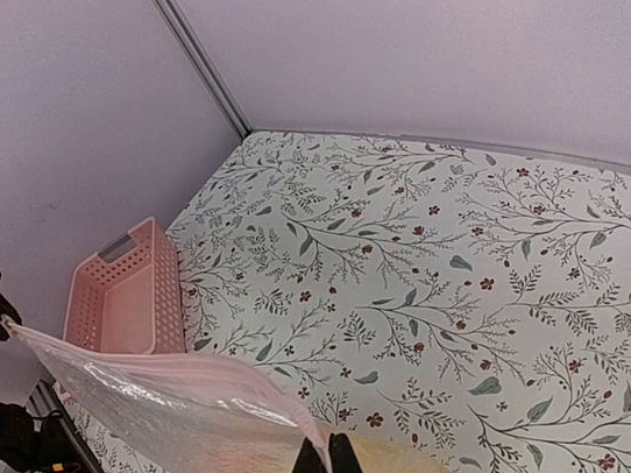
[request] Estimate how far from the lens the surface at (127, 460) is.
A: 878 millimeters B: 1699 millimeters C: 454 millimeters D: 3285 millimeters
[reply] C: 454 millimeters
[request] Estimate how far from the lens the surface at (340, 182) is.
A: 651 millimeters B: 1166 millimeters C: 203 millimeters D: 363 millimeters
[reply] A: 651 millimeters
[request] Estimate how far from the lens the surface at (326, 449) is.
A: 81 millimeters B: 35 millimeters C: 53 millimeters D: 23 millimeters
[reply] A: 81 millimeters
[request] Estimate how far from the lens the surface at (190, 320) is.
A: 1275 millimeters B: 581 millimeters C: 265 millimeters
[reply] B: 581 millimeters
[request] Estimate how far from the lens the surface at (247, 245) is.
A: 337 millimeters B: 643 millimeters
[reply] B: 643 millimeters
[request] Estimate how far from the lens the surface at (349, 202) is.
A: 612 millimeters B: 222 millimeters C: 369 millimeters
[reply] A: 612 millimeters
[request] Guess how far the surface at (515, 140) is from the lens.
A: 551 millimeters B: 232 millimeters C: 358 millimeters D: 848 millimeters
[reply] A: 551 millimeters
